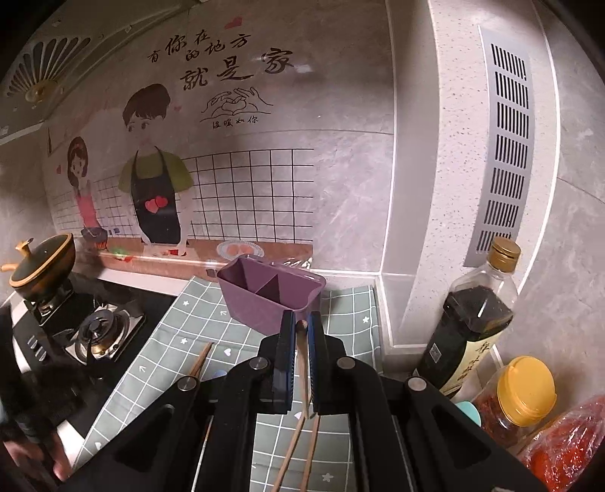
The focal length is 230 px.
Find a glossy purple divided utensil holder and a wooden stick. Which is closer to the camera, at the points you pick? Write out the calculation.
Glossy purple divided utensil holder: pixel (288, 286), depth: about 42.4 cm
Wooden stick: pixel (316, 422), depth: about 26.6 cm
Depths: 26.6 < 42.4
Closer: wooden stick
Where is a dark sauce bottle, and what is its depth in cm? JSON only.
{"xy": [480, 301], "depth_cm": 17.4}
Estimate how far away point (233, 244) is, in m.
0.510
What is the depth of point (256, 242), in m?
0.498
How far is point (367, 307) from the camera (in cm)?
43.9
